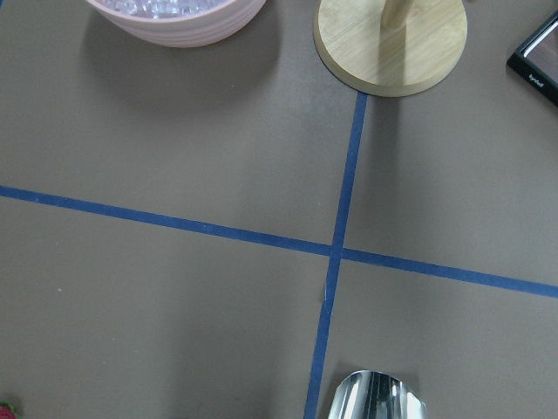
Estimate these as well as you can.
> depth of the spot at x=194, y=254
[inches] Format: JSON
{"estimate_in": 14.8}
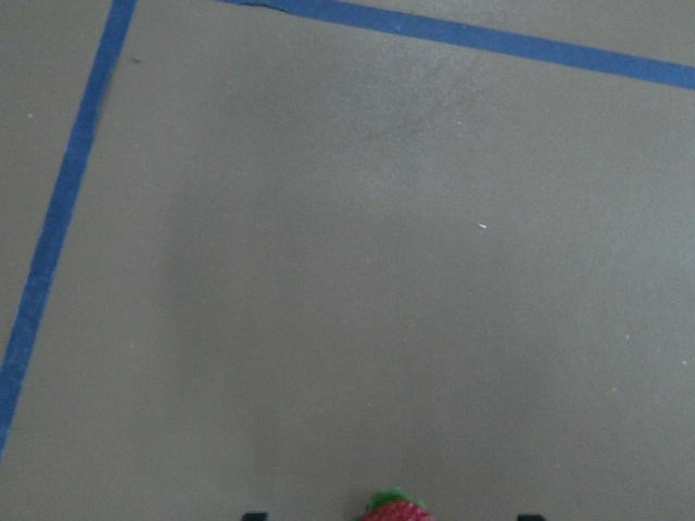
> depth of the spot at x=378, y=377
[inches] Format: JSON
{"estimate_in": 7.7}
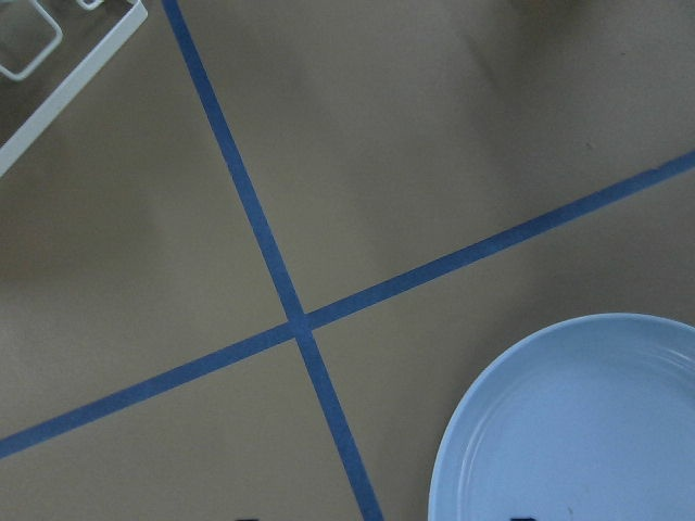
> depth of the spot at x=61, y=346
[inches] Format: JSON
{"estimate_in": 11.4}
